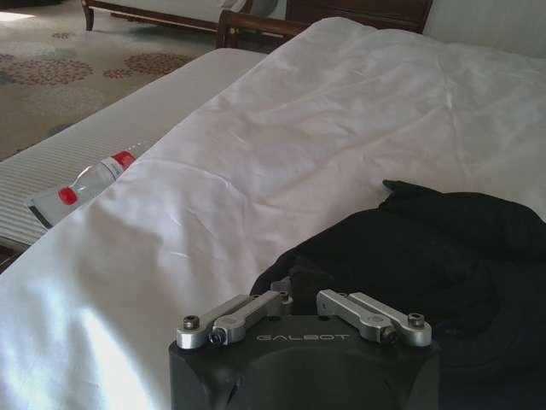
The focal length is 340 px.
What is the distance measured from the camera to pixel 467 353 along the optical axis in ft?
0.917

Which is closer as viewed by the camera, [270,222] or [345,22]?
[270,222]

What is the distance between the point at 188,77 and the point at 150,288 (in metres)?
1.136

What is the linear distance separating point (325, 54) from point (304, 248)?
85.4 cm

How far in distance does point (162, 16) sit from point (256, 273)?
325.2cm

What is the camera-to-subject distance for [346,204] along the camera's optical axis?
0.430 metres

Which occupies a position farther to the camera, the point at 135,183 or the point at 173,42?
the point at 173,42

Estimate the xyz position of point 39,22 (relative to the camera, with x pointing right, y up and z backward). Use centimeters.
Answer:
(-225.7, 179.3, -321.4)

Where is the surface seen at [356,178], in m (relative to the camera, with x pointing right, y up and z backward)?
(0.115, 0.044, -0.476)

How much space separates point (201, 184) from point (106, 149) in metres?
0.540

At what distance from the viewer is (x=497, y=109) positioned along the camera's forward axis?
800mm

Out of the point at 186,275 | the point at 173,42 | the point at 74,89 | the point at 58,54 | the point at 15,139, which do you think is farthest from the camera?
the point at 173,42

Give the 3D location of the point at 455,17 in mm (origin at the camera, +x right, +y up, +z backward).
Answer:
(1589, 1688, -2940)

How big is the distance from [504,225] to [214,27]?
3032 mm

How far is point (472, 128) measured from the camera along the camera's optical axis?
0.681 m

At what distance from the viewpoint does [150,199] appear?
373 mm

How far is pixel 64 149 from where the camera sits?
80.6 centimetres

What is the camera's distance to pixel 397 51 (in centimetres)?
112.6

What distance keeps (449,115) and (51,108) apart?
208.0cm

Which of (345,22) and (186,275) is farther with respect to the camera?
(345,22)

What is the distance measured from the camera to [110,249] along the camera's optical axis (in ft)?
1.033

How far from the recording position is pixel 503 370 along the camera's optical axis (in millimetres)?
276

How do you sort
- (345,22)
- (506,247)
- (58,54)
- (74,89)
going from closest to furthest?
(506,247) < (345,22) < (74,89) < (58,54)
